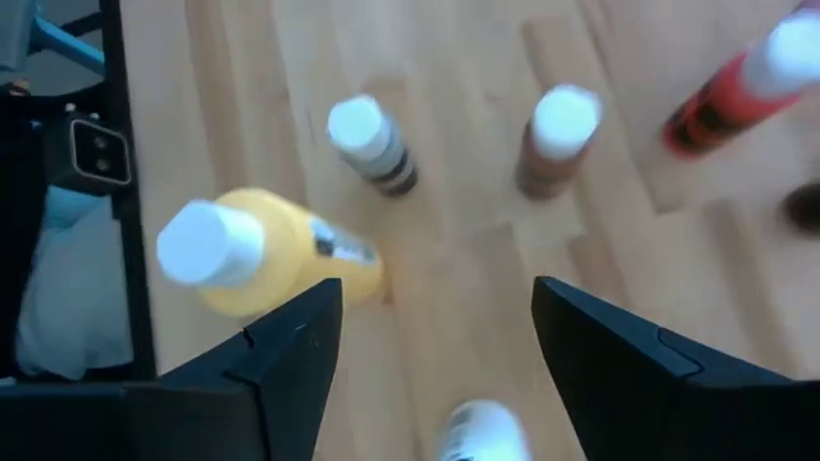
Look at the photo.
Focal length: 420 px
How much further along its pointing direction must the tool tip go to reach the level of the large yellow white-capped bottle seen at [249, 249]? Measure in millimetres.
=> 35 mm
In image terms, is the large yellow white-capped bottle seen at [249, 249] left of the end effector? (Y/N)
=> Y
